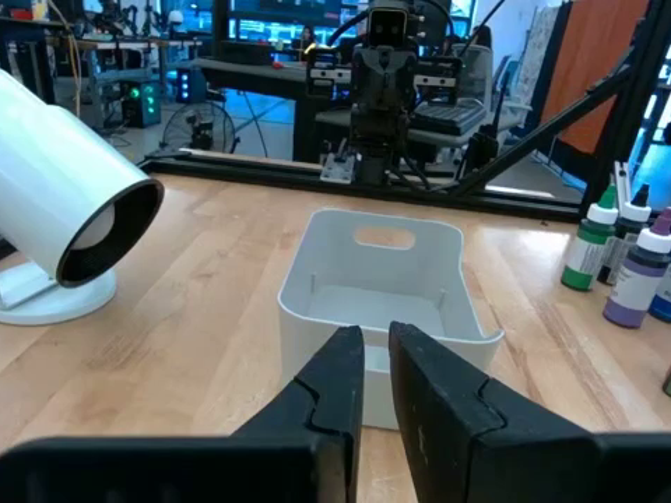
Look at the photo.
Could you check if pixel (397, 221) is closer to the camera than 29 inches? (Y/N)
Y
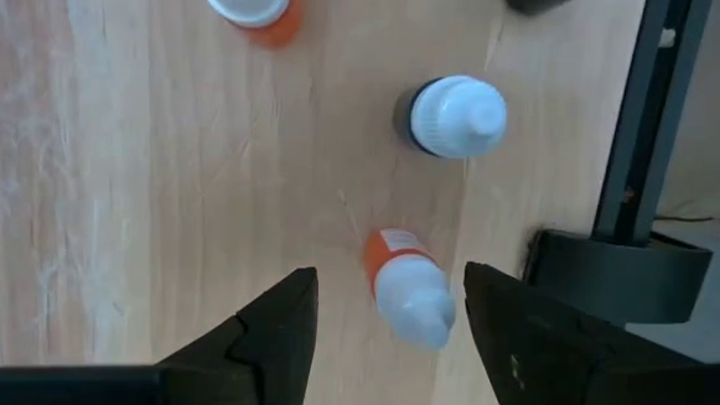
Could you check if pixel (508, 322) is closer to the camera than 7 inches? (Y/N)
Y
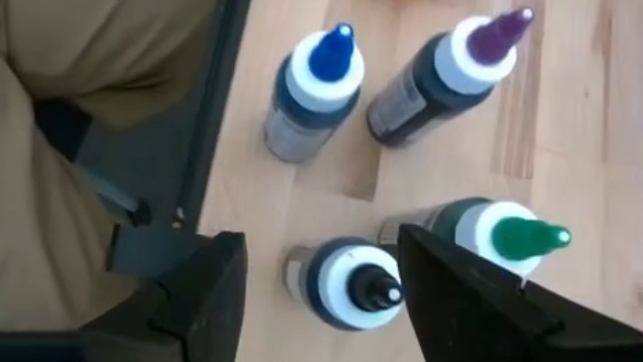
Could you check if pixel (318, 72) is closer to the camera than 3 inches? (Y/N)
N
